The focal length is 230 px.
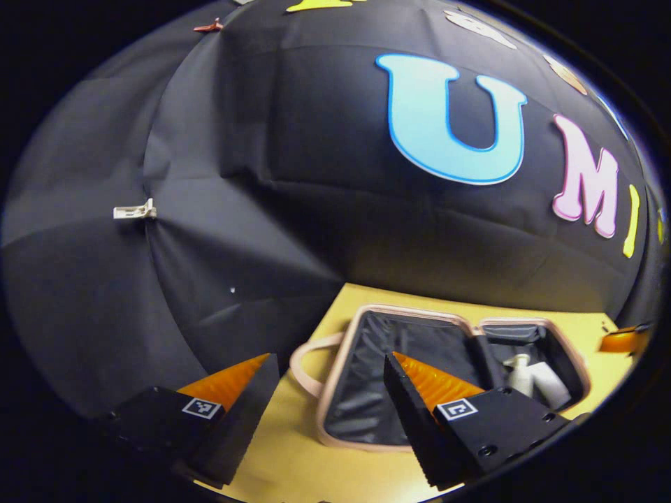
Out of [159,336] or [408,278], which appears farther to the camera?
[408,278]

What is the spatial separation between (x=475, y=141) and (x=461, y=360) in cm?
43.6

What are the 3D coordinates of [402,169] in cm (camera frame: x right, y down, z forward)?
(12.2, -16.8, 36.6)

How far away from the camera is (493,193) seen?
13.24 inches

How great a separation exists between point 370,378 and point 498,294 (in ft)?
1.394

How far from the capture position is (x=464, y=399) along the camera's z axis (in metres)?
0.063

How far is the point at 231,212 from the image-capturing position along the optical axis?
44.1 cm

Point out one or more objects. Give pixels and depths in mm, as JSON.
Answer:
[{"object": "pink loop handle", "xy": [305, 356], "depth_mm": 333}]

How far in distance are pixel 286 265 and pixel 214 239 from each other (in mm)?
187

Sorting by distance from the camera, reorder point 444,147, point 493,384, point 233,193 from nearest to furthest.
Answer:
1. point 493,384
2. point 444,147
3. point 233,193

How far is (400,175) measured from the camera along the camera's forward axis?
0.373 metres

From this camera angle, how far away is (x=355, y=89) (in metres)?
0.310

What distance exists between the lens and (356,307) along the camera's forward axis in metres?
0.524

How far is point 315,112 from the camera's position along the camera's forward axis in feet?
1.133

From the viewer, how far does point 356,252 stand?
1.717ft

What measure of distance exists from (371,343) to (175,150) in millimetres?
581

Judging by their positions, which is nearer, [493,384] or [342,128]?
[493,384]

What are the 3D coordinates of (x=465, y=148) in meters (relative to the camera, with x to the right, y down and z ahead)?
(0.235, -0.212, 0.313)
